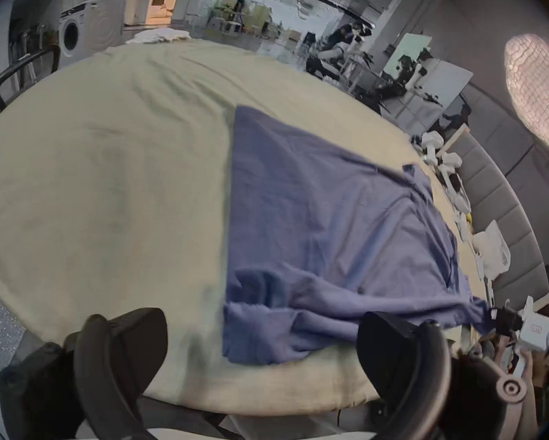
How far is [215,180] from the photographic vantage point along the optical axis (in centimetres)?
20.6

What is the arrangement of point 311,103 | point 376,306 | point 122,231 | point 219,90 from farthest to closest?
point 311,103
point 219,90
point 376,306
point 122,231

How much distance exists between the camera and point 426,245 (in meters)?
0.32

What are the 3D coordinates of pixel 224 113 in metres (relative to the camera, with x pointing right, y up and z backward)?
(-0.081, 0.177, -0.284)

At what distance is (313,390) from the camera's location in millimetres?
127

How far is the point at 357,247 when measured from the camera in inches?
9.14

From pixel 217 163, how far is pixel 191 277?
0.14m

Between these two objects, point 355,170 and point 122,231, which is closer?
point 122,231

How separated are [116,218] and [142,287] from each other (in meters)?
0.07

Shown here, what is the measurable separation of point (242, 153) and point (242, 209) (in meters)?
0.09

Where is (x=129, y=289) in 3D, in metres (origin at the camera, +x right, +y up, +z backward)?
(-0.113, -0.054, -0.118)

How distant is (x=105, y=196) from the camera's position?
144 millimetres

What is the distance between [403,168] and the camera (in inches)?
20.22

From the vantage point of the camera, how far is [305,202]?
9.25 inches

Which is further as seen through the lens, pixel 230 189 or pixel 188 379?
pixel 230 189

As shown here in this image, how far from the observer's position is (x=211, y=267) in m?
0.16

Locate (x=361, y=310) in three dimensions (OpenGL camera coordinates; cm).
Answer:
(8.5, -8.6, -16.3)

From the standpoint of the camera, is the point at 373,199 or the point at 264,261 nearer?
the point at 264,261

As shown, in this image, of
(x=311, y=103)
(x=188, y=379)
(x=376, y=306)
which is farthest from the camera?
(x=311, y=103)

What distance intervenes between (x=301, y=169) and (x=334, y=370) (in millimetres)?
247

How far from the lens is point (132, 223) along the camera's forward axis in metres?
0.14

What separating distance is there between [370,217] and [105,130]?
0.41m

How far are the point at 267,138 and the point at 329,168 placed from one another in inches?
4.36
